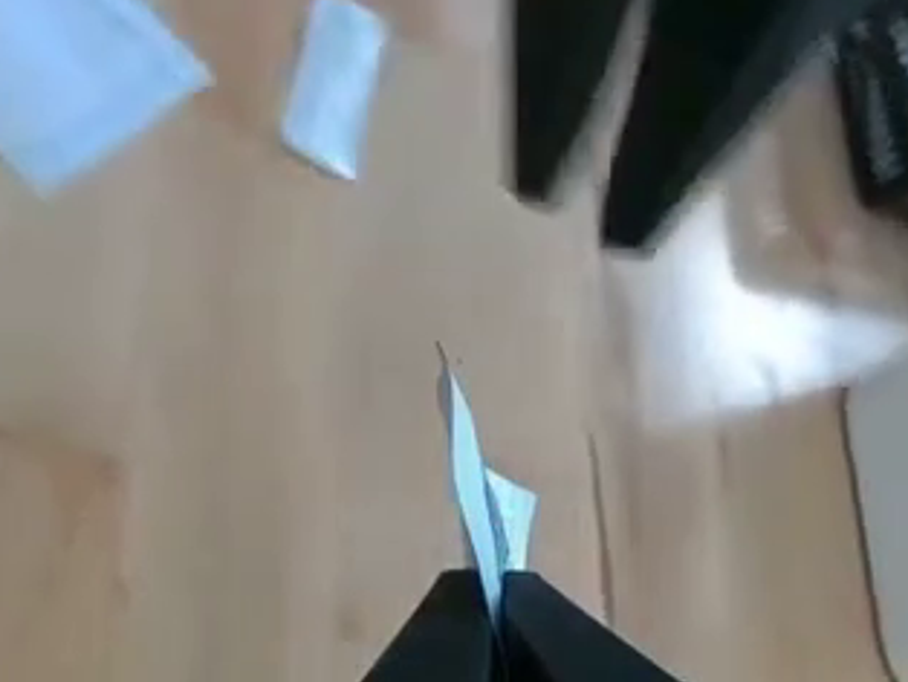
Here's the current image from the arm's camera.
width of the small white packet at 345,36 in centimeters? 2.2
